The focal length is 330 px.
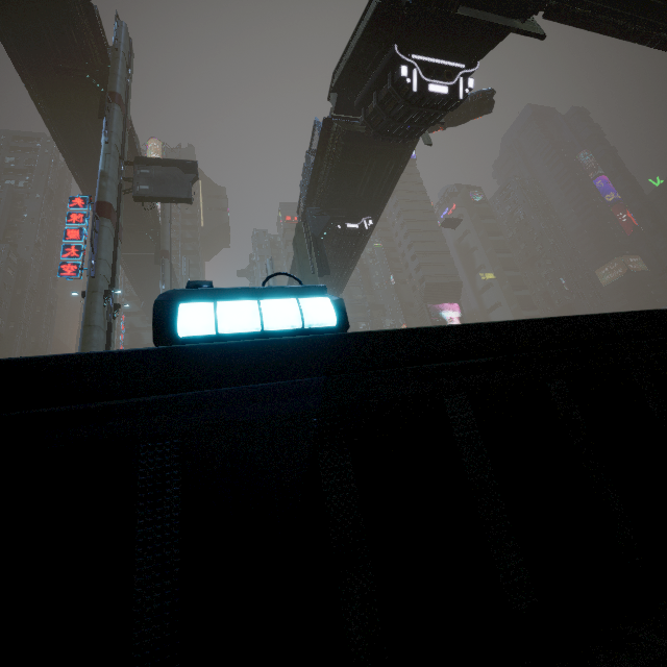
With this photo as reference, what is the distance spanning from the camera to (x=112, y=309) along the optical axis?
639 inches

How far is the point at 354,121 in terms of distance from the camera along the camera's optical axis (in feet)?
58.4

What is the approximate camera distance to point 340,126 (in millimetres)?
17312

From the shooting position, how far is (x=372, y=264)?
73625 mm

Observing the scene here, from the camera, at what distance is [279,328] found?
7.59 ft

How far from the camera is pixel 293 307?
7.85ft

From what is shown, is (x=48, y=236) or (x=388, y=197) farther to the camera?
(x=48, y=236)

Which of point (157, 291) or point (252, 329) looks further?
point (157, 291)

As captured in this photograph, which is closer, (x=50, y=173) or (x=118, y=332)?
(x=118, y=332)

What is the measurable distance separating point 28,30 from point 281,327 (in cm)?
3174

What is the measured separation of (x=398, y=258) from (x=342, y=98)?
6394 centimetres

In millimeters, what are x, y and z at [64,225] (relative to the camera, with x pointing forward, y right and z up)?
(70875, -57254, 22924)

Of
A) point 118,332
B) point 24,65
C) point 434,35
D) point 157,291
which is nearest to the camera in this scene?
point 434,35

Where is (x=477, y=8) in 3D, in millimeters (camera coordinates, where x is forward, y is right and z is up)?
(11070, 4791, 10776)

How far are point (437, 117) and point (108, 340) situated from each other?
17830 millimetres

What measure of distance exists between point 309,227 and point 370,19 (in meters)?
10.1

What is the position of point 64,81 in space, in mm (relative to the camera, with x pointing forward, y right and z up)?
(23109, -18668, 17440)

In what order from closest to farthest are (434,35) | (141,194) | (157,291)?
(434,35) → (141,194) → (157,291)

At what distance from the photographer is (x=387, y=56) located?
12.7 metres

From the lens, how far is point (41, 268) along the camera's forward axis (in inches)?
2479

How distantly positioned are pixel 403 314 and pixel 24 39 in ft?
209

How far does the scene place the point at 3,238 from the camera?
58.0m

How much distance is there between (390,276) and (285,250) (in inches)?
891
